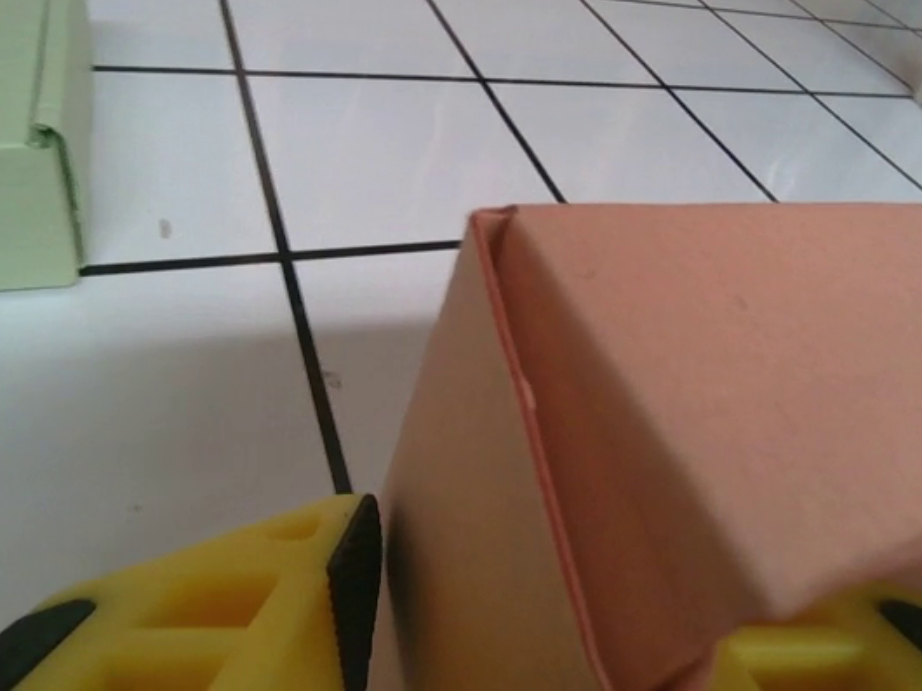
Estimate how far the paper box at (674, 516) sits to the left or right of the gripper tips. Right by 1.5 centimeters
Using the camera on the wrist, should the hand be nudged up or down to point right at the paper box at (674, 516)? Up
